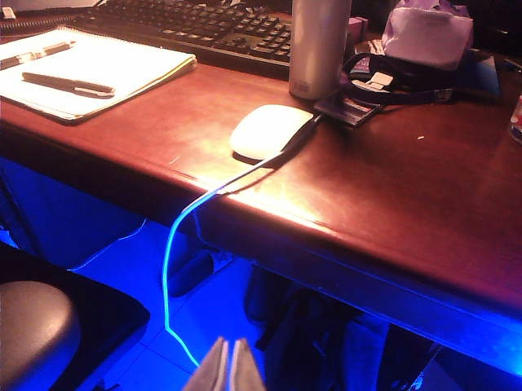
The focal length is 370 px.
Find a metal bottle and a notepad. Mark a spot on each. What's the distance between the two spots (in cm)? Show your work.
Metal bottle: at (320, 45), depth ≈ 42.3 cm
Notepad: at (90, 68), depth ≈ 51.4 cm
Offset across the image ≈ 30.4 cm
Depth offset = 51.4 − 42.3 = 9.1 cm
Straight-line distance = √(offset across the image² + depth offset²) = √(30.4² + 9.1²) = 31.7 cm
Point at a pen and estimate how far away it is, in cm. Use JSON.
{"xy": [68, 84], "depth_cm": 46.7}
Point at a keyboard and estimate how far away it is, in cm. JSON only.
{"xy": [205, 28], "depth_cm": 60.5}
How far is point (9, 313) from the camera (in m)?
0.330
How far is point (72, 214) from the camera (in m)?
1.147
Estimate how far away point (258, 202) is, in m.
0.307
